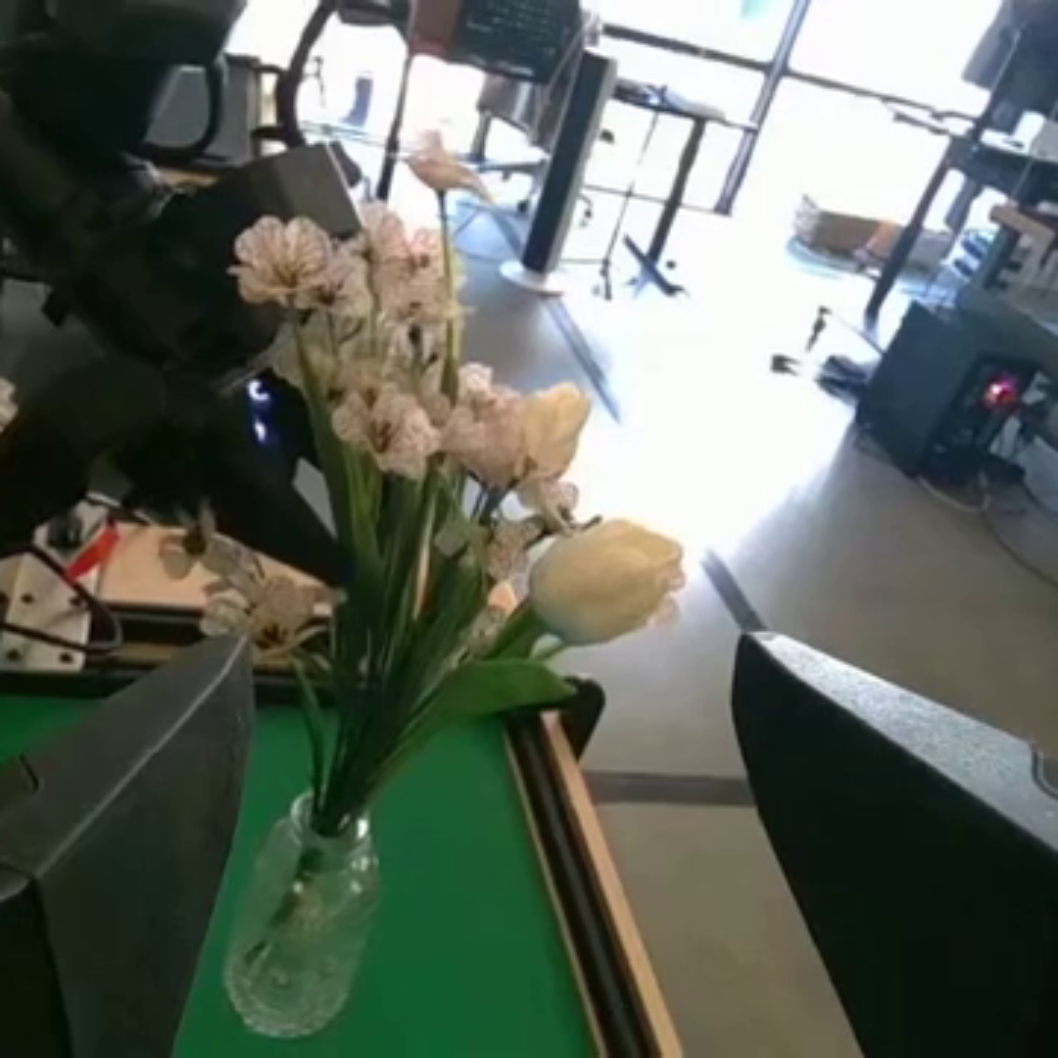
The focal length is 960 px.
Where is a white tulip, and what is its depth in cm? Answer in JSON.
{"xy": [609, 580], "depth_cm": 27.2}
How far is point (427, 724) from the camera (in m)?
0.35
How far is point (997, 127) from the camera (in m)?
3.47
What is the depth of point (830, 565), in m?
2.66
